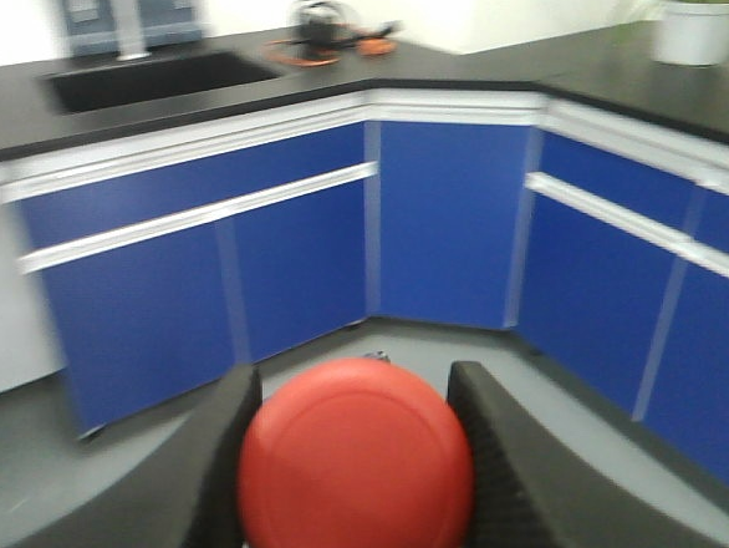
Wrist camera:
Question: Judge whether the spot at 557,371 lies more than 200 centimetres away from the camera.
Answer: No

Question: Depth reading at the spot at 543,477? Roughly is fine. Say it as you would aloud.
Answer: Eight centimetres

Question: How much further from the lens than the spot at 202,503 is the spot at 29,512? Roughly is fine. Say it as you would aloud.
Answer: One hundred twenty-six centimetres

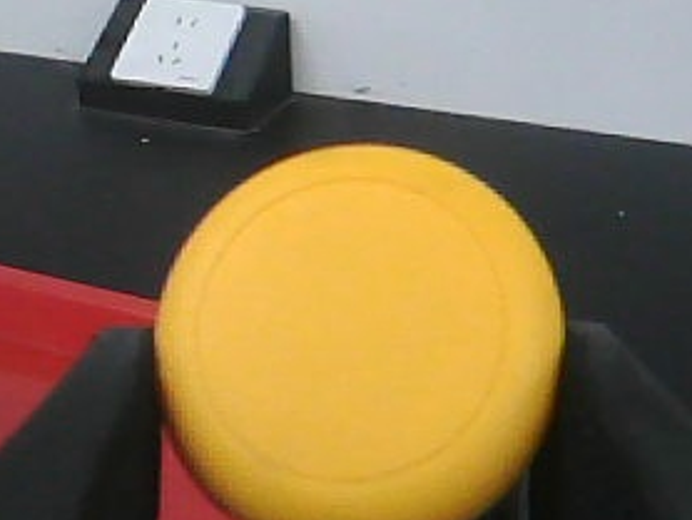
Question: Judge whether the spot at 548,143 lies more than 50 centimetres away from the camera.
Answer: Yes

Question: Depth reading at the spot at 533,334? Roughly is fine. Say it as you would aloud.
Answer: Eleven centimetres

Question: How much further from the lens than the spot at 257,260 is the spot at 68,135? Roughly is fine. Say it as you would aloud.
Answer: Seventy-nine centimetres

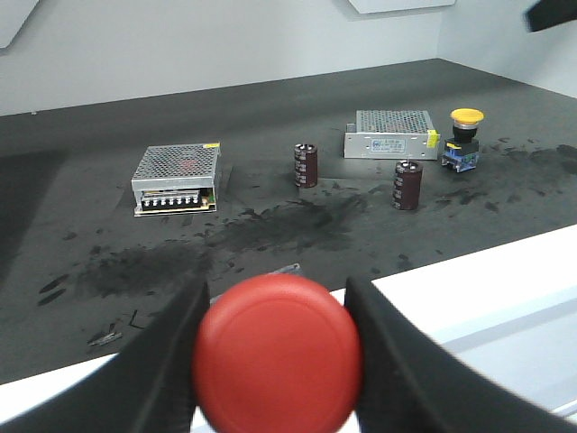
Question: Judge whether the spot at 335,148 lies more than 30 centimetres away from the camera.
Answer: Yes

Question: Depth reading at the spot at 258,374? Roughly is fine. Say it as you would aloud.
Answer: Nine centimetres

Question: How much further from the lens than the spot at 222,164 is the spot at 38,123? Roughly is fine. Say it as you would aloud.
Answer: Twenty centimetres

